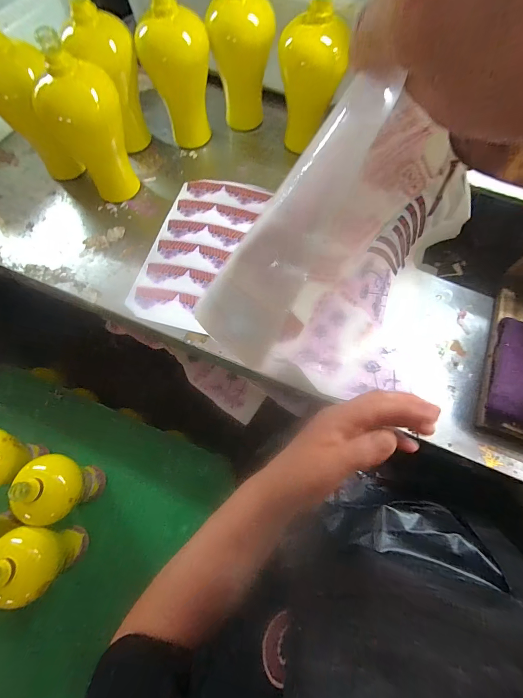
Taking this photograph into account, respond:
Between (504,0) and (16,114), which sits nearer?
(504,0)

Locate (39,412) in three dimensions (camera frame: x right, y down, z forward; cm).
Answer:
(-52.9, 15.2, 78.0)

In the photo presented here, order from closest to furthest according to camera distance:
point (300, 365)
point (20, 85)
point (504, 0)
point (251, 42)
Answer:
point (504, 0) < point (300, 365) < point (20, 85) < point (251, 42)

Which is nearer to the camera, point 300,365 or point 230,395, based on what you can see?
point 300,365

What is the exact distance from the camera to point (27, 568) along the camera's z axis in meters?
0.531

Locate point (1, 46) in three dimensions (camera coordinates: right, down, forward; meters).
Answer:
(-0.340, -0.395, 0.427)

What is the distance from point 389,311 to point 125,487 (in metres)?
0.637

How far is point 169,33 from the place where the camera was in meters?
0.467

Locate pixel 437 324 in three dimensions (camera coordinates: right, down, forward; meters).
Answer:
(0.254, -0.035, 0.472)

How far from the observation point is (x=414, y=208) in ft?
1.256

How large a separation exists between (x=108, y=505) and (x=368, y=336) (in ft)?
2.068

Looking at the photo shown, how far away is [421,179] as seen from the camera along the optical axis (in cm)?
33.2

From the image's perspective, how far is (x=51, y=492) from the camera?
0.537m

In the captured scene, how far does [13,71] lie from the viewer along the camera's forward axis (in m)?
0.447

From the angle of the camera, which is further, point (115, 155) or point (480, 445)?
point (115, 155)

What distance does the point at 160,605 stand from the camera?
1.004ft

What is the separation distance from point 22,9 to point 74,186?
273mm

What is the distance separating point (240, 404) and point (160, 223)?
35.2 cm

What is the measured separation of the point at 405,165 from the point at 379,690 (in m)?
0.374

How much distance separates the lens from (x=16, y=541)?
1.734 ft

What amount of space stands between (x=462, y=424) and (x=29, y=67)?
0.760 meters

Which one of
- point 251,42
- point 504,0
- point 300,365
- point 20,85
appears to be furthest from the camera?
point 251,42

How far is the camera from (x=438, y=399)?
1.405ft
